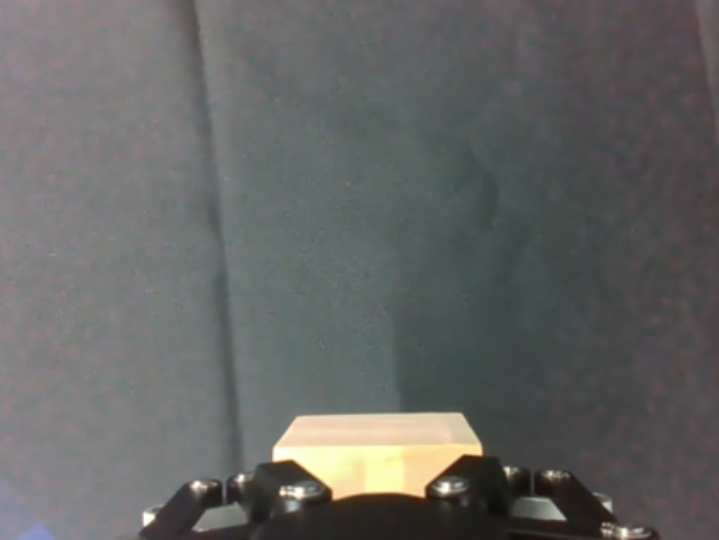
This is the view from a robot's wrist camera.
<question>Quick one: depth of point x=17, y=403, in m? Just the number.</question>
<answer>0.331</answer>
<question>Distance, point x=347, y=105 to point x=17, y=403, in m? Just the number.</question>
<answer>0.187</answer>
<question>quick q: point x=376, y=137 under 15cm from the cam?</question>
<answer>no</answer>
